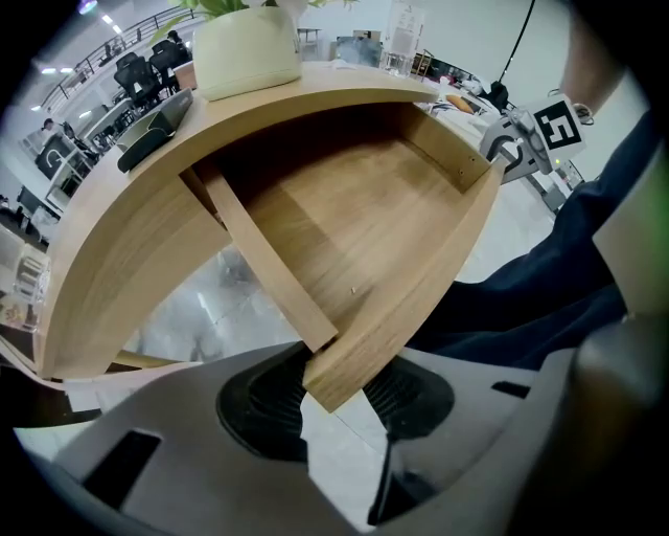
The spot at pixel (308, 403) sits 38.3 centimeters from the camera.
